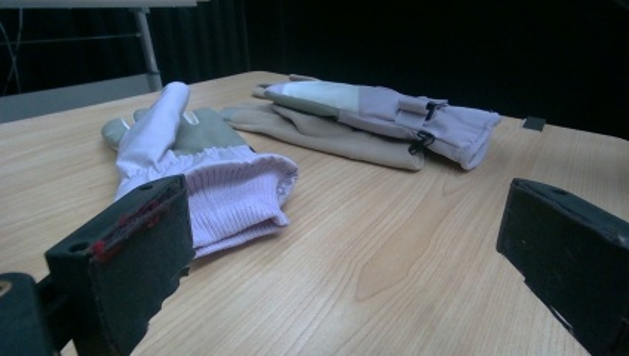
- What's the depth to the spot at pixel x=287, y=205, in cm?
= 23.7
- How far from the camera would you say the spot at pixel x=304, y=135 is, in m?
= 0.335
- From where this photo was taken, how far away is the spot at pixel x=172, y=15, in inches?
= 66.4
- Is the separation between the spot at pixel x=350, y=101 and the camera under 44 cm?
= yes
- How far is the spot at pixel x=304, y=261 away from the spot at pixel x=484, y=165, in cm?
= 20.3
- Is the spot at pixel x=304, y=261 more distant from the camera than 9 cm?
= yes
